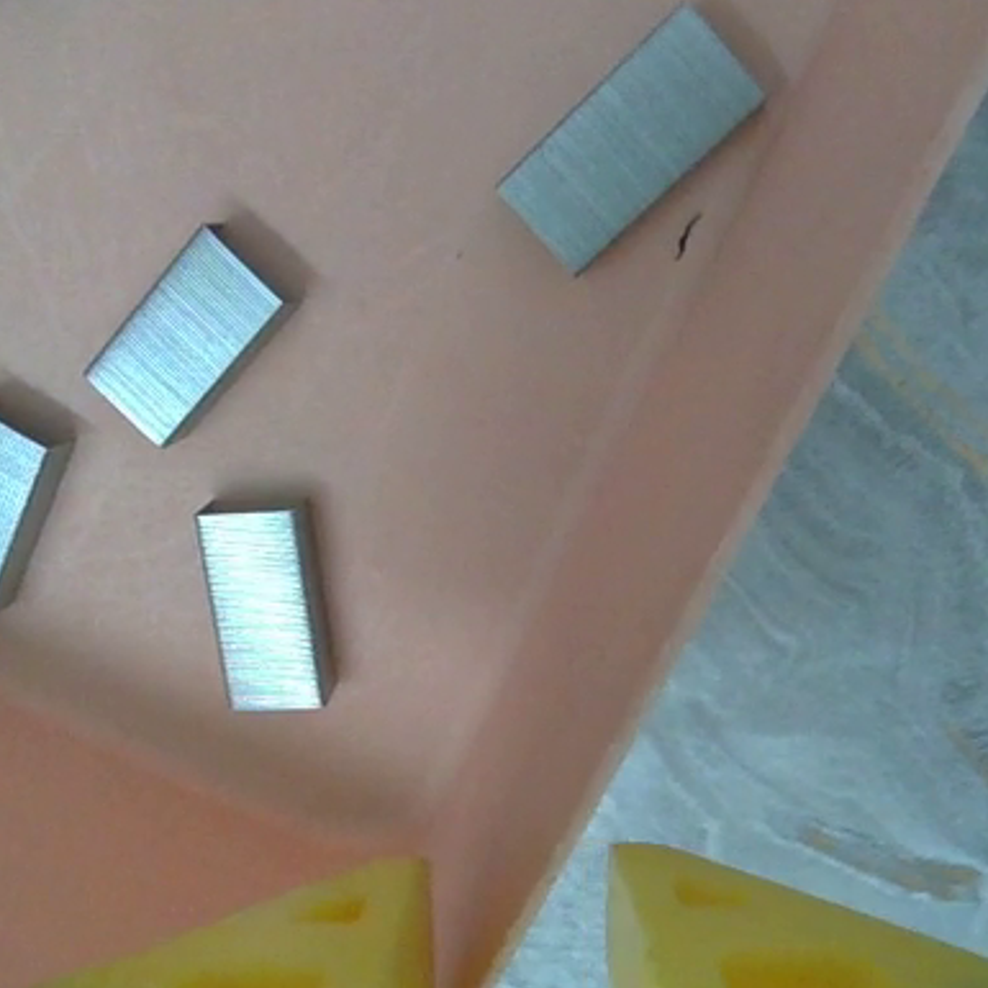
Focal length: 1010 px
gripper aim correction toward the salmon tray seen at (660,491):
right 13 mm / up 34 mm
